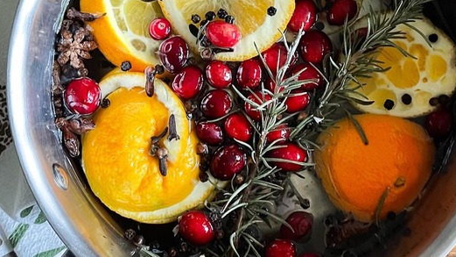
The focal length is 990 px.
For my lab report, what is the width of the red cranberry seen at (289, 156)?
1.4 centimetres
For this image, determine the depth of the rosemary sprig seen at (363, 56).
49.5 centimetres
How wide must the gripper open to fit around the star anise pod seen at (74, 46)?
2.3 centimetres
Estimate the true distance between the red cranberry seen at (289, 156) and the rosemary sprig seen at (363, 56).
6.2 centimetres
